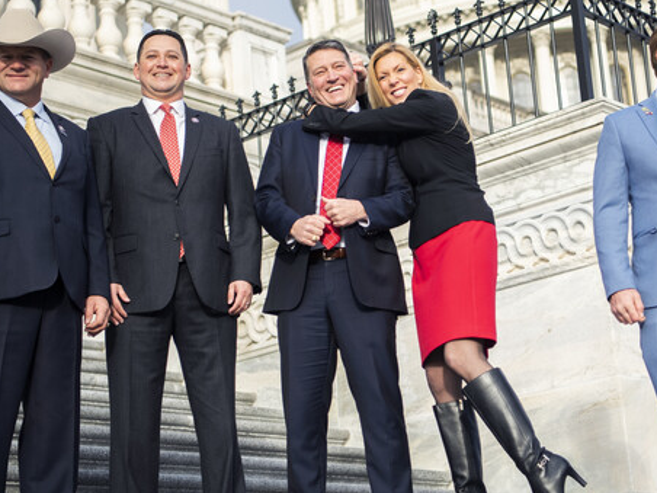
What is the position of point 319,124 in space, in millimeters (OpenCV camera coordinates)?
(-38, -497, 5868)

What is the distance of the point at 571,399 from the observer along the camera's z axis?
9.11 m

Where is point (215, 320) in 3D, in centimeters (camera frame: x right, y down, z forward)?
(-45, 30, 580)

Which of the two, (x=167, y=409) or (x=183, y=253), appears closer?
(x=183, y=253)

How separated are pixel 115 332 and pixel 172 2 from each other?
10.1m

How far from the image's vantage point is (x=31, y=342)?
533 cm

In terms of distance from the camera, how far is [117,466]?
5598 mm

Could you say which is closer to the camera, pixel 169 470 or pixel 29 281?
pixel 29 281

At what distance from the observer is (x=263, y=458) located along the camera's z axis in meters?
7.86

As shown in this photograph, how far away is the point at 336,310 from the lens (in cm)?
567

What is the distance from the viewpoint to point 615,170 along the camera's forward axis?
5.81 metres

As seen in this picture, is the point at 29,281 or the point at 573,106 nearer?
the point at 29,281

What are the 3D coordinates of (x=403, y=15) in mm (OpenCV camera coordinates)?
(3765, -11643, 72354)

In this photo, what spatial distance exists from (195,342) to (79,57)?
868 centimetres

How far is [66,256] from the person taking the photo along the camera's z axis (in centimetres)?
543

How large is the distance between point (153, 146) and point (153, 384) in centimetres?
97

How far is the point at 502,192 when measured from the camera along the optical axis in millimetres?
9878

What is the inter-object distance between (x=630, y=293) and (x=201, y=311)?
1.69 meters

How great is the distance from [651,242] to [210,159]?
1819 millimetres

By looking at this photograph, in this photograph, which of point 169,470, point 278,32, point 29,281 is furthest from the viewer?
point 278,32

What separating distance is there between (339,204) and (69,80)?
29.2 ft

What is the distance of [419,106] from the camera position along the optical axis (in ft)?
19.2

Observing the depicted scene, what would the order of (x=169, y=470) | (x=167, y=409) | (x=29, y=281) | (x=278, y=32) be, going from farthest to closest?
(x=278, y=32) > (x=167, y=409) > (x=169, y=470) > (x=29, y=281)
